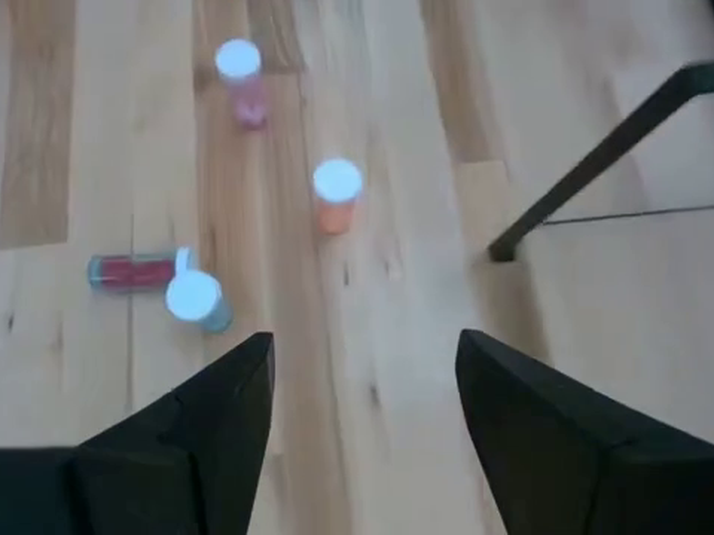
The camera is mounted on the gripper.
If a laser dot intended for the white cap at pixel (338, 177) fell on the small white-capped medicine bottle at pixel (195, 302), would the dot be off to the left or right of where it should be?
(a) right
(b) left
b

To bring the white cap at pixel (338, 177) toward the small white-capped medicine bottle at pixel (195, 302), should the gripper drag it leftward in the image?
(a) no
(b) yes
b

